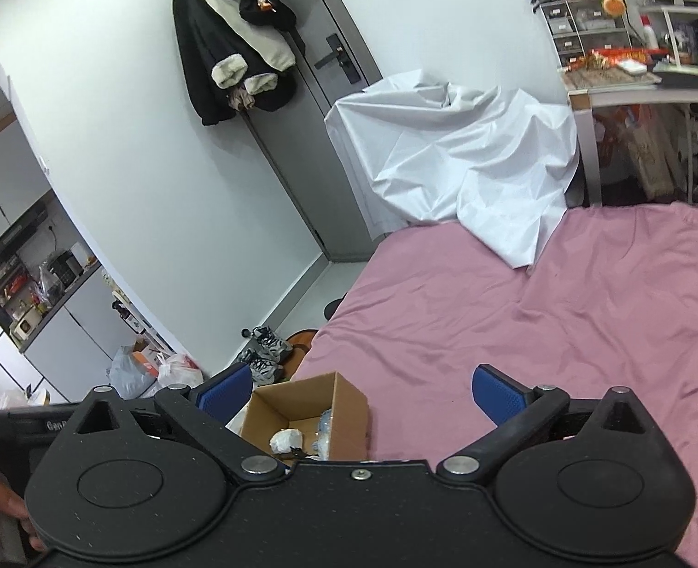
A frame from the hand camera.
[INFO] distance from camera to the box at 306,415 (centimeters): 51.1
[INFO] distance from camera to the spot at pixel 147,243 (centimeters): 122.9
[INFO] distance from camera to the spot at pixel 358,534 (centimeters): 4.1
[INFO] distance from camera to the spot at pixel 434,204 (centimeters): 78.2
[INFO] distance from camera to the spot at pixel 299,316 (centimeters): 168.2
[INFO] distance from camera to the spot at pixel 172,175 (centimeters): 128.7
